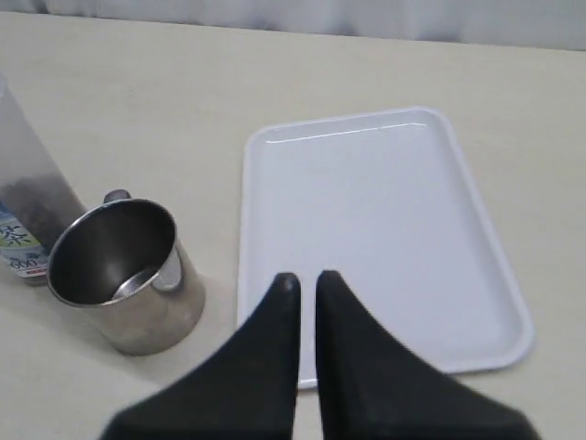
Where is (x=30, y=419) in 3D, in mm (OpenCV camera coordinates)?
(-173, 131, 310)

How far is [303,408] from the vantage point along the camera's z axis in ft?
0.978

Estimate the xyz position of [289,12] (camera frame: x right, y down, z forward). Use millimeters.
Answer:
(-5, -268, 583)

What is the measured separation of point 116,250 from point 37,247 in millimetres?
56

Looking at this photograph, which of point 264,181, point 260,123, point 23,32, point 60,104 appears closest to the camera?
point 264,181

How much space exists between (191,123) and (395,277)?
0.283 meters

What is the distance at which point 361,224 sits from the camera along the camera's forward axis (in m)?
0.397

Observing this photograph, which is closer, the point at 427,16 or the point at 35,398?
the point at 35,398

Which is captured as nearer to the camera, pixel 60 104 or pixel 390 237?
pixel 390 237

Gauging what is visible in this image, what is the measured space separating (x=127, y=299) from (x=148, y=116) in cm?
30.5

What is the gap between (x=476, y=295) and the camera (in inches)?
13.10

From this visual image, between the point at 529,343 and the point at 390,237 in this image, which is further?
the point at 390,237

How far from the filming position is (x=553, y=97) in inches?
18.64

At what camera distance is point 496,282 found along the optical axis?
0.335 meters

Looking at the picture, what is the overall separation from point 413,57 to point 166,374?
0.441 metres

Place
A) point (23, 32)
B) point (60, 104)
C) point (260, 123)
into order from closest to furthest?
point (260, 123) < point (60, 104) < point (23, 32)

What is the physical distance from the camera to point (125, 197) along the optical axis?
13.40 inches

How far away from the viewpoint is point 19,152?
30.5 cm

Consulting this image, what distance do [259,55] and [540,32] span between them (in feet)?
1.079

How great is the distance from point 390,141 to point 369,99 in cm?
6.9

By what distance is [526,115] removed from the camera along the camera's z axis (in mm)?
460

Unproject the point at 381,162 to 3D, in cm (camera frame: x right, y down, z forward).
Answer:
(8.5, -5.5, 44.1)

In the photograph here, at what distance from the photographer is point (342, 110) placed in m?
0.494
